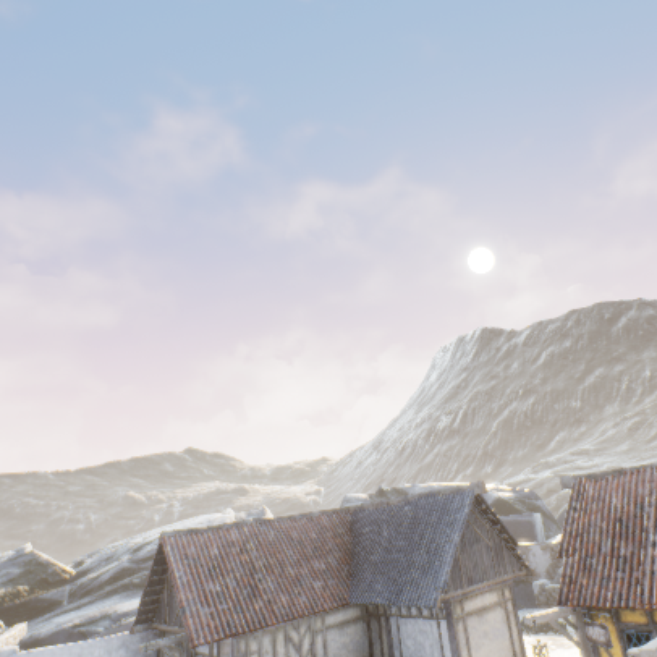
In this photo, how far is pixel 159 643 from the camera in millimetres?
17530

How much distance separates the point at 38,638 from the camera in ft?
92.7

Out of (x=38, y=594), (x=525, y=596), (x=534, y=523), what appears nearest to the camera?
(x=525, y=596)

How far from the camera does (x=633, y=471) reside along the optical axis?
13734mm

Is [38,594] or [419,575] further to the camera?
[38,594]

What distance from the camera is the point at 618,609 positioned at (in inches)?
472

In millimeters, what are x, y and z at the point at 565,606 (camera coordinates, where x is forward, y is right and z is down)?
(12717, 5964, 6829)

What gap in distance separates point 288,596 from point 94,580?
2099 cm

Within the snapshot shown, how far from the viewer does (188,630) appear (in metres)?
16.3

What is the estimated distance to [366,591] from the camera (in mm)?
18411

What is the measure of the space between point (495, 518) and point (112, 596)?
24452 mm

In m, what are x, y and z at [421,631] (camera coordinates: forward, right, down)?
(16.93, 3.12, 9.51)

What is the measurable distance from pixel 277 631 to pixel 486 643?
648 cm

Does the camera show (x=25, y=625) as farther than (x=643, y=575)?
Yes

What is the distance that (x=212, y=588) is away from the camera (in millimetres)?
17760

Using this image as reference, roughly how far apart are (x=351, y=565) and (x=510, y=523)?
1631 centimetres

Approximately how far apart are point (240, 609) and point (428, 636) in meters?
5.90

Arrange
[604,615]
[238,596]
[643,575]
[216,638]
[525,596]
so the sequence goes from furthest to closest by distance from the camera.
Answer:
1. [525,596]
2. [238,596]
3. [216,638]
4. [604,615]
5. [643,575]

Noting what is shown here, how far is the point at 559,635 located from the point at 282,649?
12.1 metres

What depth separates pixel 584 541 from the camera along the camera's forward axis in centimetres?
1347

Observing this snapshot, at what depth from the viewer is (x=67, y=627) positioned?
27795mm

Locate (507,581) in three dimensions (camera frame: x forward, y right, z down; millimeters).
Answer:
(17465, 6157, 8449)
